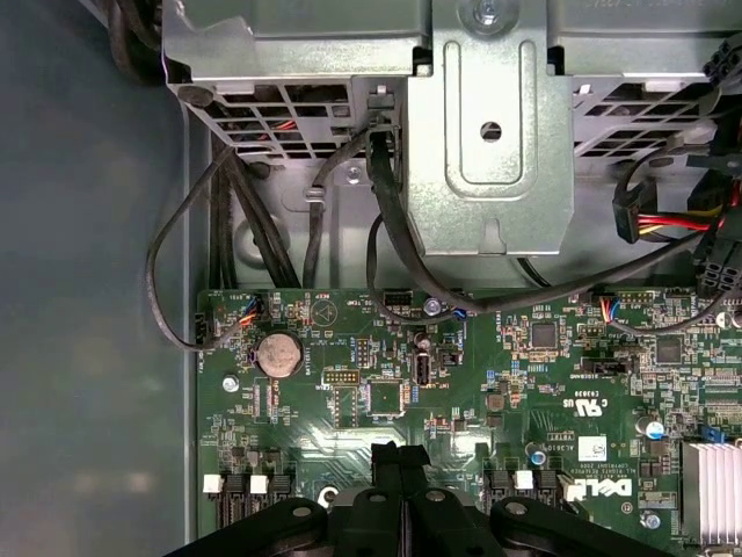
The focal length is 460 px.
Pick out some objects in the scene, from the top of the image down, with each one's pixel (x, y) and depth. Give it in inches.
- black cable: [138, 63]; 6.0 in
- black cable: [348, 151]; 7.7 in
- black cable: [623, 185]; 7.5 in
- black cable: [245, 190]; 8.7 in
- black cable: [386, 192]; 5.6 in
- black power connector: [642, 199]; 6.8 in
- black cable: [225, 232]; 9.1 in
- black cable: [652, 237]; 7.7 in
- black power connector: [718, 255]; 4.9 in
- black cable: [271, 263]; 8.9 in
- black cable: [525, 265]; 8.6 in
- black cable: [215, 265]; 9.0 in
- black cable: [376, 297]; 8.3 in
- black cable: [713, 306]; 7.9 in
- green circuit board: [297, 402]; 8.4 in
- cylindrical capacitor: [648, 426]; 8.0 in
- cylindrical capacitor: [537, 456]; 8.1 in
- silver heat sink: [712, 474]; 7.9 in

